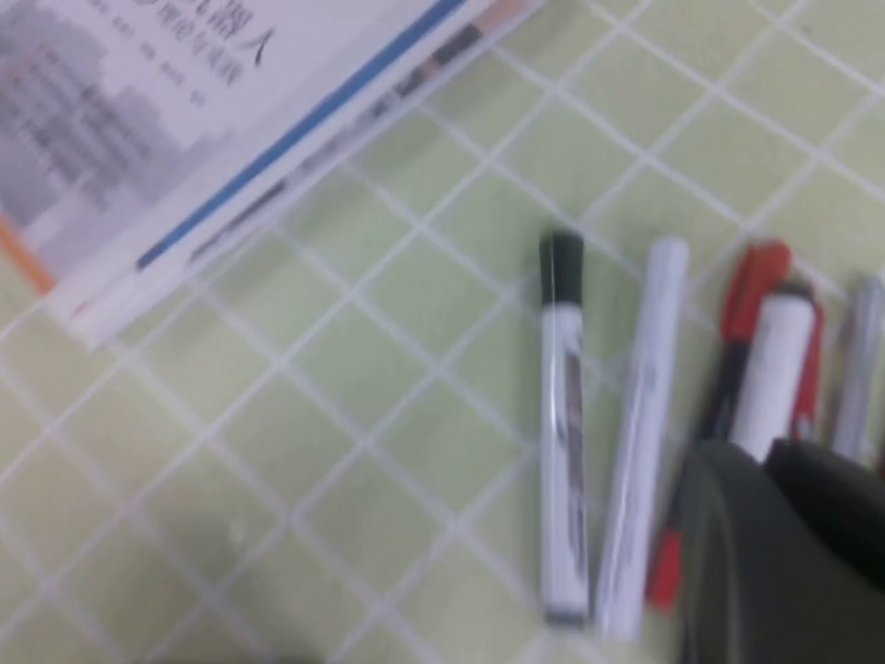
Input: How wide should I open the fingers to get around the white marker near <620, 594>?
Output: 1.5 cm
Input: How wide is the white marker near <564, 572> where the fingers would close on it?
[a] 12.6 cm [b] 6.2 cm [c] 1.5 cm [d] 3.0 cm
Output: c
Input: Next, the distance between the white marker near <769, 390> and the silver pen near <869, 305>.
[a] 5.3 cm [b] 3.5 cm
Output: a
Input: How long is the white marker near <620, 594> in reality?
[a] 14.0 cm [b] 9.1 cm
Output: a
